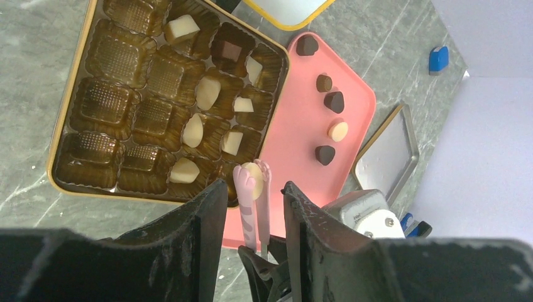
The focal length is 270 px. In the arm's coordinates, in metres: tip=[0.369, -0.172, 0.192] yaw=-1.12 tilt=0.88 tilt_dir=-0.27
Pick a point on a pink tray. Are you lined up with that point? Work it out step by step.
Pink tray: pixel (302, 119)
Going straight down, the gripper lands at: (158, 134)
Error right in the image ≈ 0.207 m
Error up in the image ≈ -0.004 m
Image right, in the arm's axes = (cos(yaw), sin(yaw)) = (cos(-1.12), sin(-1.12)) = (0.436, -0.900)
Image up, in the arm's axes = (-sin(yaw), cos(yaw)) = (0.900, 0.436)
Move = error right × image right + error up × image up = 0.207 × (0.436, -0.900) + (-0.004) × (0.900, 0.436) = (0.087, -0.188) m
New position = tip + move = (0.369, -0.172) + (0.087, -0.188) = (0.456, -0.360) m
Distance to move = √(0.087² + (-0.188)²) = 0.207 m
Lined up (within 0.02 m)? 0.207 ≥ 0.02, so no
